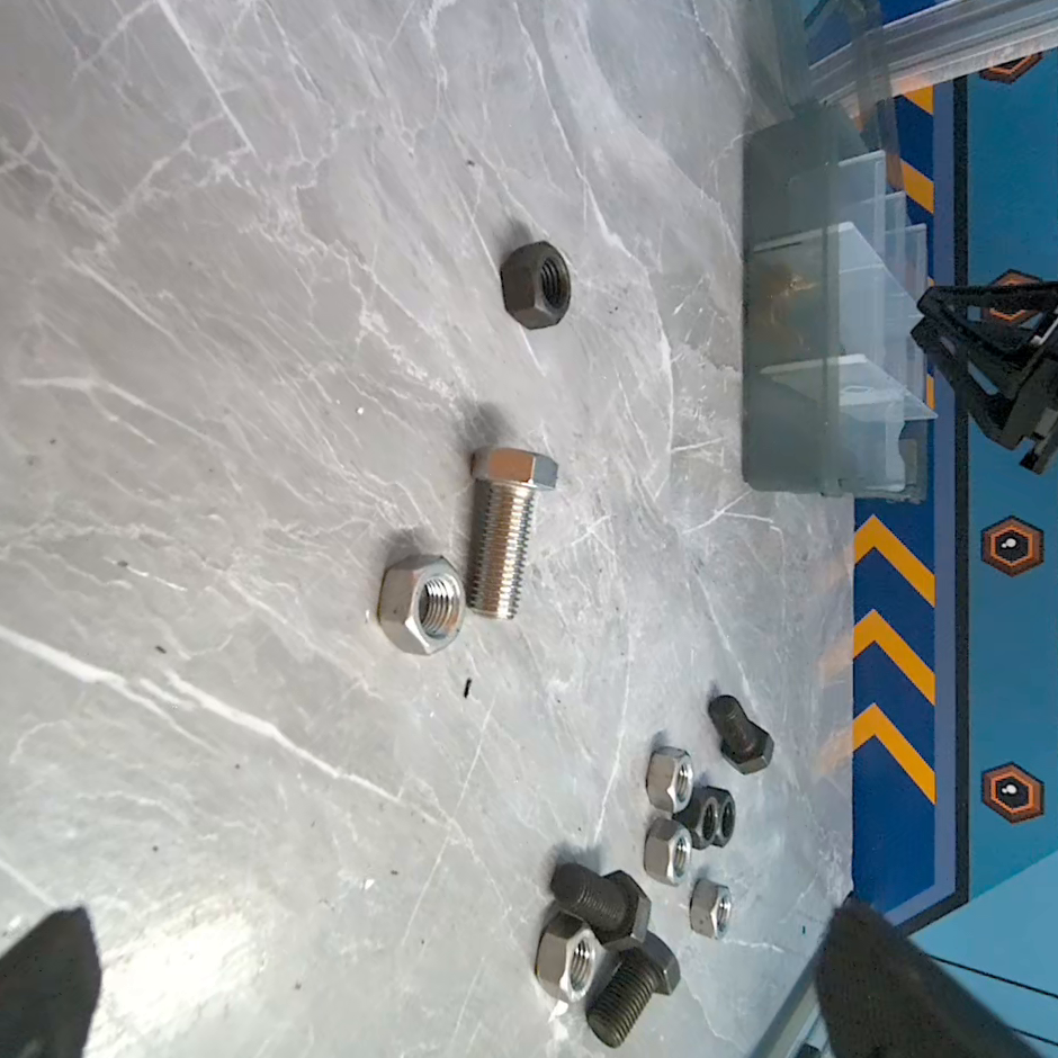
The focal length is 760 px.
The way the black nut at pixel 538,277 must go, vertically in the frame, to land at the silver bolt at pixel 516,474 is down.
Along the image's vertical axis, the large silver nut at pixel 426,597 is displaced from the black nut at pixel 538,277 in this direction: down.
